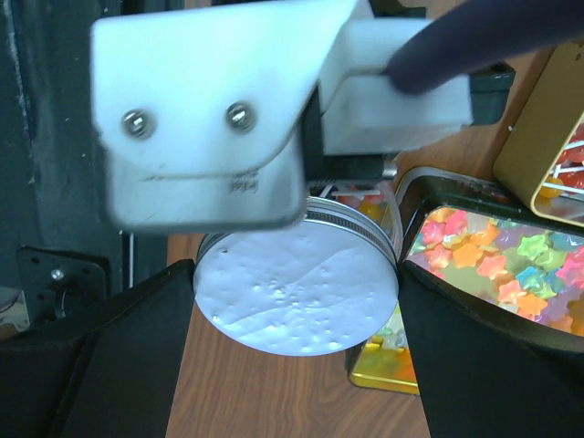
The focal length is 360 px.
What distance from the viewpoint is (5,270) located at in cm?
29.1

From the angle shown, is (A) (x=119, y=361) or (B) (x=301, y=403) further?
(B) (x=301, y=403)

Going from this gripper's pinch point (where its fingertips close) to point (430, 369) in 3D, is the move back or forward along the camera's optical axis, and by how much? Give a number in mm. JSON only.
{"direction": "back", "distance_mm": 38}

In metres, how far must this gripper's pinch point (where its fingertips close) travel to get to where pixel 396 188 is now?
0.13

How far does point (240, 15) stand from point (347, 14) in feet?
0.07

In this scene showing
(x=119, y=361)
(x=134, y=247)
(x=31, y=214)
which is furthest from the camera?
(x=134, y=247)

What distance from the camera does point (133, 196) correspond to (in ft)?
0.22

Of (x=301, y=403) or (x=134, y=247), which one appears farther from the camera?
(x=301, y=403)

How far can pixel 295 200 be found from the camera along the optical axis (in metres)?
0.07

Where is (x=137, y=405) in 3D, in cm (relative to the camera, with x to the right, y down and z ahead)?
(-4.4, 4.9, 9.6)

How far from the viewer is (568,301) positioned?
0.28m

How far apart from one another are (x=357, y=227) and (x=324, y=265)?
0.02 meters

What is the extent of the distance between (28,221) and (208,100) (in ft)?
0.93

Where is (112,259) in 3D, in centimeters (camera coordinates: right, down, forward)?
(-15.4, 2.9, 29.3)

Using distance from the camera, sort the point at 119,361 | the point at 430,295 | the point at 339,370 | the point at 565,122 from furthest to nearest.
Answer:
1. the point at 339,370
2. the point at 565,122
3. the point at 430,295
4. the point at 119,361

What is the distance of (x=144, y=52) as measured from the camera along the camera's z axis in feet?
0.22

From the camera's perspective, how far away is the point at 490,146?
235 mm

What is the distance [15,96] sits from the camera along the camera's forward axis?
0.23 metres

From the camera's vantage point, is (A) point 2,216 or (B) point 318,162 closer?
(B) point 318,162

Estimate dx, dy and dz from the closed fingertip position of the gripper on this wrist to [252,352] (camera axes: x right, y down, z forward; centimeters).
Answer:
(-4.4, 10.6, 19.8)

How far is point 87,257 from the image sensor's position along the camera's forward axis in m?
0.29

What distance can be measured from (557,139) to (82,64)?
0.28 metres

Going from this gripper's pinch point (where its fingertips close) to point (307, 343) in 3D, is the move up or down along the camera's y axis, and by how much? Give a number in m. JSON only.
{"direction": "down", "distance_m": 0.034}

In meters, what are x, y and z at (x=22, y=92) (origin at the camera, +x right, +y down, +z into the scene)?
(-0.175, -0.084, 0.224)

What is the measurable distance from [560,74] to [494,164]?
0.06 metres

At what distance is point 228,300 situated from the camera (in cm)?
14.3
